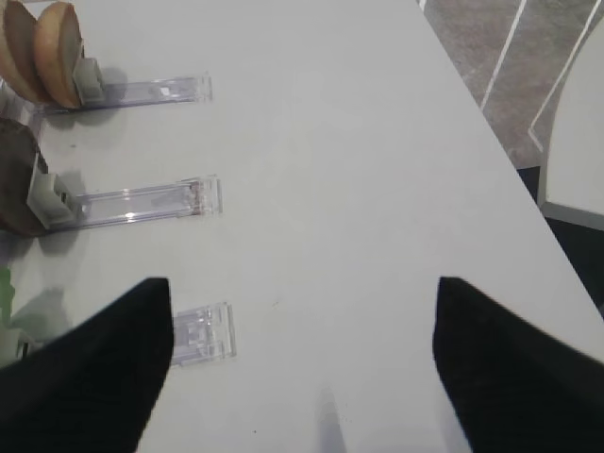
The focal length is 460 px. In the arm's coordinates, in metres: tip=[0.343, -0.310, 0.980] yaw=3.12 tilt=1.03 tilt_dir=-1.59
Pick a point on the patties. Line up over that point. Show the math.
Patties: at (19, 180)
Spot straight below the gripper: below the image
Gap right in the image ≈ -0.209 m
Gap up in the image ≈ 0.171 m
Image right, in the arm's axes = (cos(yaw), sin(yaw)) = (cos(3.12), sin(3.12)) = (-1.000, 0.022)
Image up, in the arm's axes = (-sin(yaw), cos(yaw)) = (-0.022, -1.000)
Move = gap right * image right + gap up * image up = -0.209 * (-1.000, 0.022) + 0.171 * (-0.022, -1.000) = (0.205, -0.176) m
Goal = tip + move = (0.343, -0.310) + (0.205, -0.176) = (0.548, -0.486) m
Distance to move = sqrt(0.205^2 + (-0.176)^2) = 0.270 m
Lined up to begin with (within 0.02 m)? 0.270 >= 0.02, so no
